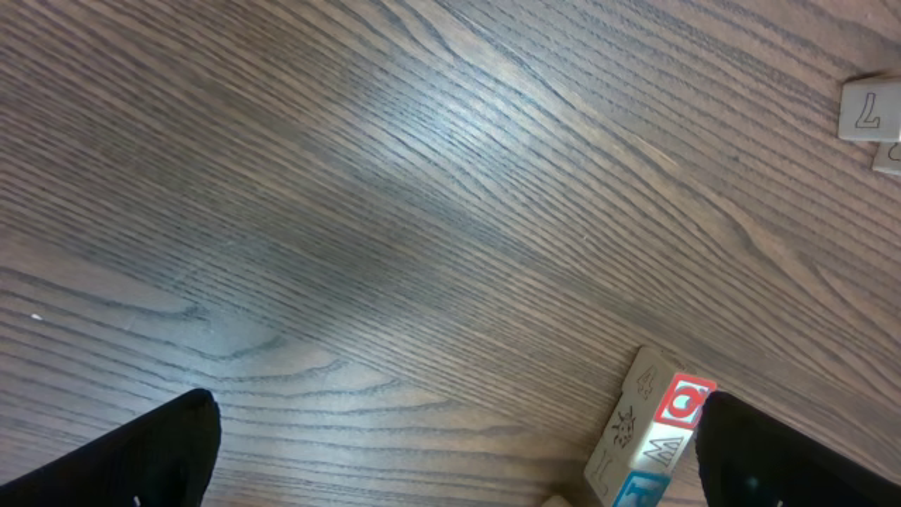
left/right shift for the whitish block near (870, 96)	Right by 0.211 m.
the whitish block near (870, 96) depth along approach from the fingertips	0.170 m.
